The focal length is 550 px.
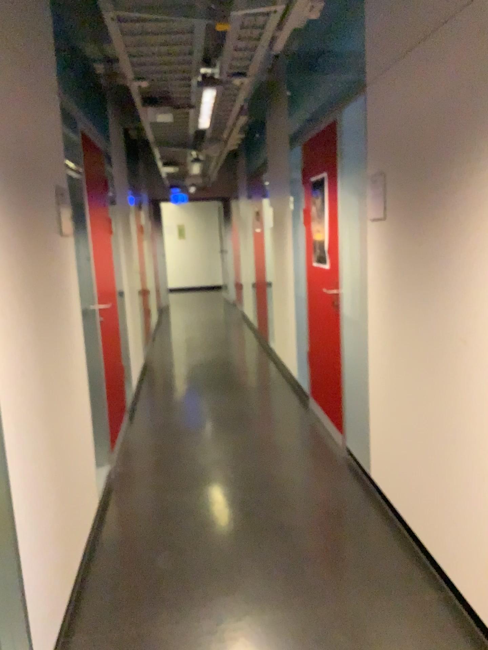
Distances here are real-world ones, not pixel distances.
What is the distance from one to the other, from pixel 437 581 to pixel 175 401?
2.95 metres

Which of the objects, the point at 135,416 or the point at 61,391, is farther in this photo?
the point at 135,416

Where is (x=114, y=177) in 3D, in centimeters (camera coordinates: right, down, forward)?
(-97, -106, 413)

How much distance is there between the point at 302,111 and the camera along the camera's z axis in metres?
4.61

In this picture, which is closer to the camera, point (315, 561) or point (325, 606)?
point (325, 606)

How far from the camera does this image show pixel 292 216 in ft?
15.8

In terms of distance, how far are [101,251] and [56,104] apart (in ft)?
4.09

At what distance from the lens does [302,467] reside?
3404 mm

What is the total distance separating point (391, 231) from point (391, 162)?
0.31 metres

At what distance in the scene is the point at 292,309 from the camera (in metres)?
4.86

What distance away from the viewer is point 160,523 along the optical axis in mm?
2842

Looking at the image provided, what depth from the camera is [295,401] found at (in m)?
4.81

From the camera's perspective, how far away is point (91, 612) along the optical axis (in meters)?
2.18

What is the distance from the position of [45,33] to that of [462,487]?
2.54 metres

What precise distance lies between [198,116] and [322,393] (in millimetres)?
2185

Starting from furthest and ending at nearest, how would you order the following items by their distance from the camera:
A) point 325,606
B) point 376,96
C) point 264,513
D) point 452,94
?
point 264,513
point 376,96
point 325,606
point 452,94

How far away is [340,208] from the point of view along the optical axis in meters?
3.43

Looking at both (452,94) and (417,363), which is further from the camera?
(417,363)

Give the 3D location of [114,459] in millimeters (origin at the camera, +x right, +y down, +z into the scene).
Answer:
(-828, 914, 3533)

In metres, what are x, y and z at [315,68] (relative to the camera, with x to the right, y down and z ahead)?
(0.58, -1.99, 4.38)

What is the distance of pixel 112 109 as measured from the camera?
4586 millimetres

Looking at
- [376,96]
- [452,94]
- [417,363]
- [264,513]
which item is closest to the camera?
[452,94]

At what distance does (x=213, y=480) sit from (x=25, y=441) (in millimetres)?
1764
